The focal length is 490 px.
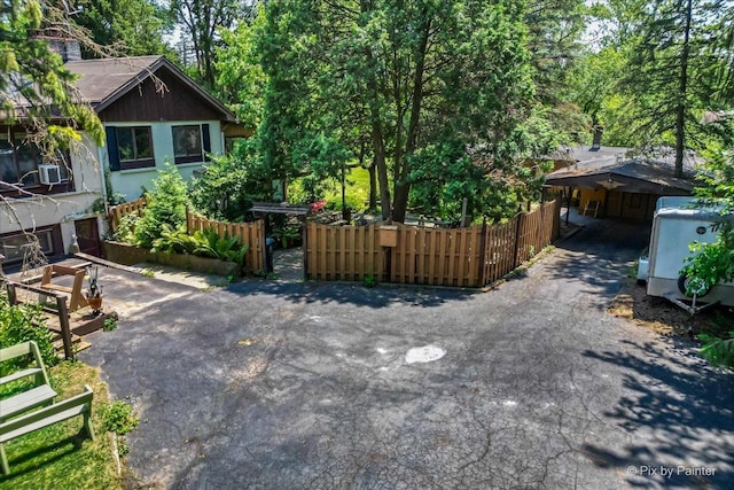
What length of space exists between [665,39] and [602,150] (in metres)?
9.76

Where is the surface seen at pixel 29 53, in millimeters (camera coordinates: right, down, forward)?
(-4078, -2312, 5887)

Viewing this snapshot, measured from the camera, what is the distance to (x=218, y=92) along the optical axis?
111ft

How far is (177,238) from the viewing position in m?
13.5

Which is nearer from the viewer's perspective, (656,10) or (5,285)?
(5,285)

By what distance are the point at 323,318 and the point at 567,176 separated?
13.5 meters

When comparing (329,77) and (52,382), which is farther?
(329,77)

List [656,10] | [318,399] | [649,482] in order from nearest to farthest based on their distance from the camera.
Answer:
[649,482]
[318,399]
[656,10]

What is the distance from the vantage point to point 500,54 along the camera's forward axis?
41.4 ft

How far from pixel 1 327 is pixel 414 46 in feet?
35.7

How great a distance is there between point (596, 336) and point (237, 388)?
631cm

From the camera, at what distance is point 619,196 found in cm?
2397

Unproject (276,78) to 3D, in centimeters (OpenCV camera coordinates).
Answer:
(-259, -479, 1403)

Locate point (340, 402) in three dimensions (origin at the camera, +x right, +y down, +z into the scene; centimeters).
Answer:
(-36, 212, 659)

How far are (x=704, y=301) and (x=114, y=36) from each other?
35.5 meters

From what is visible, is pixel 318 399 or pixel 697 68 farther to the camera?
pixel 697 68

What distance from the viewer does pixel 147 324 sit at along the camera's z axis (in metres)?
9.33

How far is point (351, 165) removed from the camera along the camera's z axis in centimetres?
1639

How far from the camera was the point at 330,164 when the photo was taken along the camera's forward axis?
1323 centimetres

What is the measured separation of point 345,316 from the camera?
32.3ft

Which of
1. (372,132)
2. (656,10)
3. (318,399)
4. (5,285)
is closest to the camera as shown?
(318,399)

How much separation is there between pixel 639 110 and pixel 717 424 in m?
18.1

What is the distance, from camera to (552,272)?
13.5m
